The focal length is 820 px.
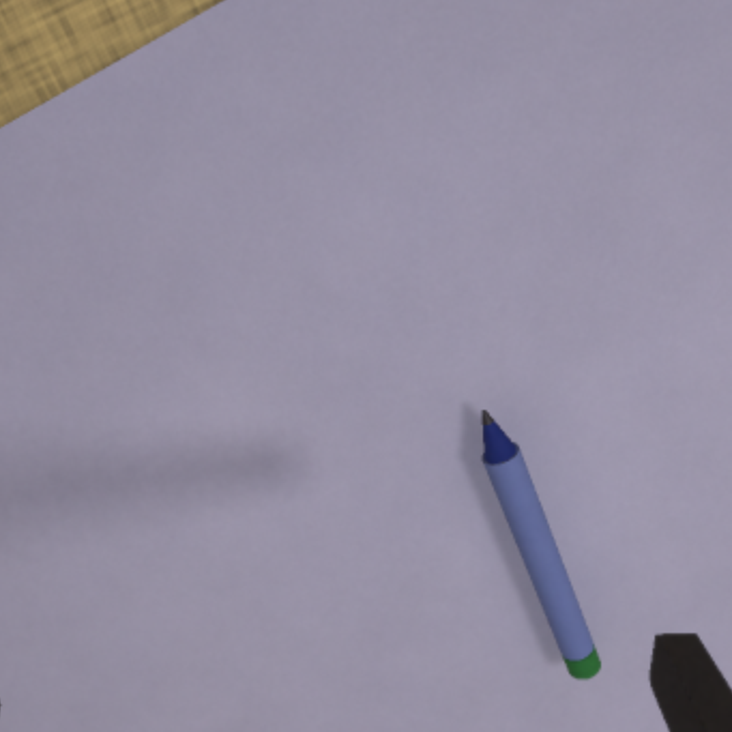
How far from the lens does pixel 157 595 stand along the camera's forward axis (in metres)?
0.211

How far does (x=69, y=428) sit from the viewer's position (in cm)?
19.0

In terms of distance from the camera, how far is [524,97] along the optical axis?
0.162m

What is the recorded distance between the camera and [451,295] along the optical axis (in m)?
0.178

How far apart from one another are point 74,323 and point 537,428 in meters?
0.107

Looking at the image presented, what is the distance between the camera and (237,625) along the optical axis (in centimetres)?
21.5

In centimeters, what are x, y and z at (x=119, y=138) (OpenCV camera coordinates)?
(-4.8, -4.4, 16.4)

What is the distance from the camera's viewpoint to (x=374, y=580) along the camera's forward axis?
0.210m

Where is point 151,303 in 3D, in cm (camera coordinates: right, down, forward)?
(-4.6, -1.3, 17.8)

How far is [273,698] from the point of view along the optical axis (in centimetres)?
22.6

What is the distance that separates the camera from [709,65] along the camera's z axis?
0.525 feet

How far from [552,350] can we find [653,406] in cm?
2.9
